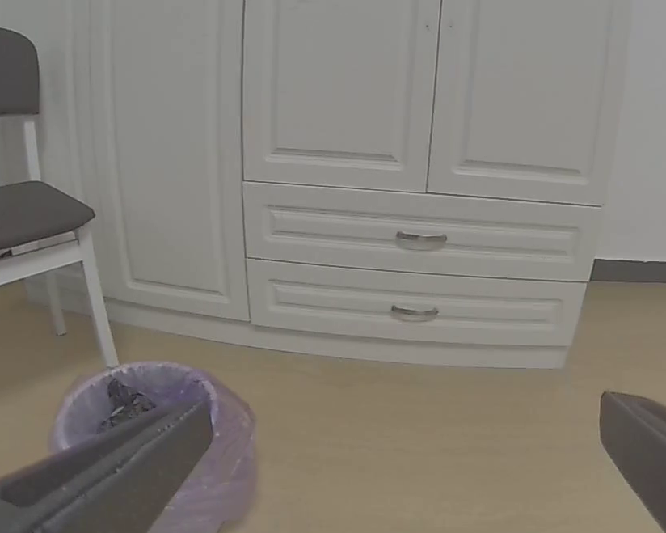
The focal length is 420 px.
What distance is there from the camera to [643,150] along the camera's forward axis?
46.16 inches

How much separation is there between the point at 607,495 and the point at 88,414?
880mm

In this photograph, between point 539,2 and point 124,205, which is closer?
point 539,2

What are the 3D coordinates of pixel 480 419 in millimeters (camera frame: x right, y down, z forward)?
(310, 339, 863)

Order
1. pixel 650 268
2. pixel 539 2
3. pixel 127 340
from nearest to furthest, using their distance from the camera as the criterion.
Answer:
pixel 539 2
pixel 127 340
pixel 650 268

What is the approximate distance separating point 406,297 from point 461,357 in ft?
0.730

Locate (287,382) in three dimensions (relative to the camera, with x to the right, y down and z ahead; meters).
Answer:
(-0.109, 0.273, 0.992)

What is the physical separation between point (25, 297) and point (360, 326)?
110.6cm

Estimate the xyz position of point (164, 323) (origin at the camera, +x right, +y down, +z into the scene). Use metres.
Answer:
(-0.460, 0.161, 1.135)

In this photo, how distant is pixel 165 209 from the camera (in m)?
0.977

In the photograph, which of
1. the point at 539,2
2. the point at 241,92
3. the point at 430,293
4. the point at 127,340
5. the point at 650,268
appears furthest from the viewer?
the point at 650,268

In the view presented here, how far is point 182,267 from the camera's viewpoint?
1.037 meters

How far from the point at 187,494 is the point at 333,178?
2.057 ft

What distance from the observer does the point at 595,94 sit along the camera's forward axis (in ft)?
2.262

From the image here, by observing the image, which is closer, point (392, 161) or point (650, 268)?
point (392, 161)

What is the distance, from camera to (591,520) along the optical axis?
1.972 ft

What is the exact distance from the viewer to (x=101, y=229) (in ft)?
3.414

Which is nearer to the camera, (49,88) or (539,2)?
(539,2)

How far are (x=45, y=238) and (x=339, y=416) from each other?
0.658 meters

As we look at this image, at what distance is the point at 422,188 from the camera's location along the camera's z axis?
2.760 feet

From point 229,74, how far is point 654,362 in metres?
1.309

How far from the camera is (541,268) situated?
0.866 metres

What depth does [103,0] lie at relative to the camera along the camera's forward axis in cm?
78.9
